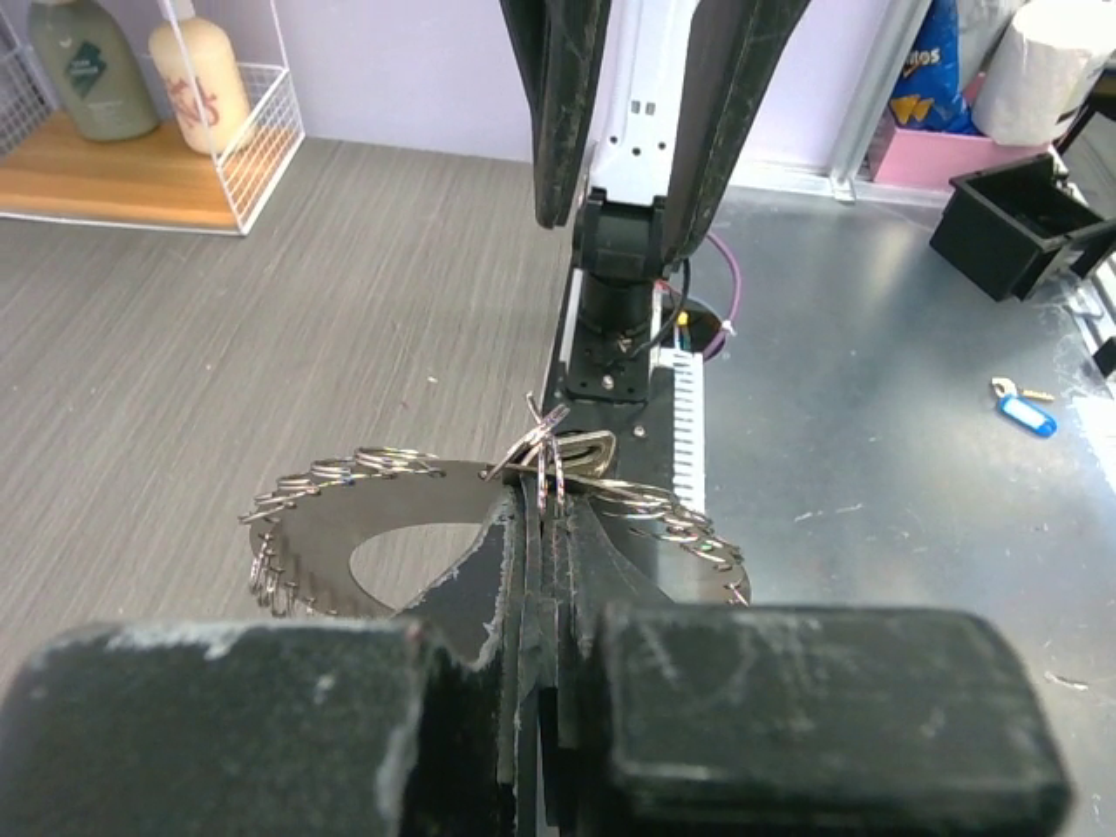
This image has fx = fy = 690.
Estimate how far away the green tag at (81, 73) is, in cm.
73.5
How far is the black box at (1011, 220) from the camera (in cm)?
65.9
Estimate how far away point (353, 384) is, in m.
0.581
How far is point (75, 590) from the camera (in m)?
0.459
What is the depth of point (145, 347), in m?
0.596
